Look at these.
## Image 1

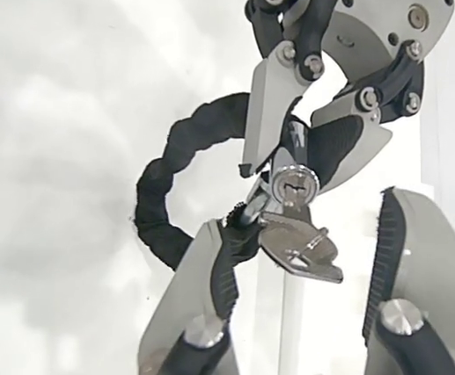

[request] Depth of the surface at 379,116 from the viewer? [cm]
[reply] 18.9 centimeters
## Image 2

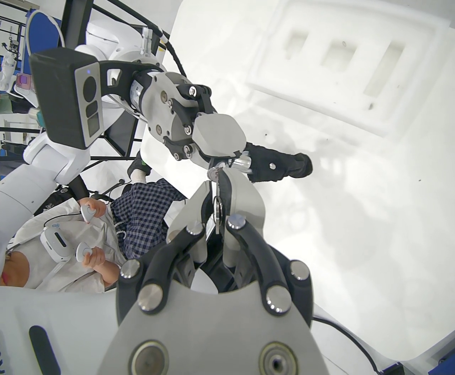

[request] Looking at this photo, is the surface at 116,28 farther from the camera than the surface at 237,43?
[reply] no
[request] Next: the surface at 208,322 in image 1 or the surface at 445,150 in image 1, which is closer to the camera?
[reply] the surface at 208,322 in image 1
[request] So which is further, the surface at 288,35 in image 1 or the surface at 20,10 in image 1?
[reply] the surface at 20,10 in image 1
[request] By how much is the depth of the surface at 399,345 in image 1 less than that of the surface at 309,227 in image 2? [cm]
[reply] 31.1 centimeters
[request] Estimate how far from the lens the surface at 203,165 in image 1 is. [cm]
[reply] 48.7 centimeters
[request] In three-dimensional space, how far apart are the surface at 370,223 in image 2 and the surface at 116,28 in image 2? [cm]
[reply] 54.2 centimeters
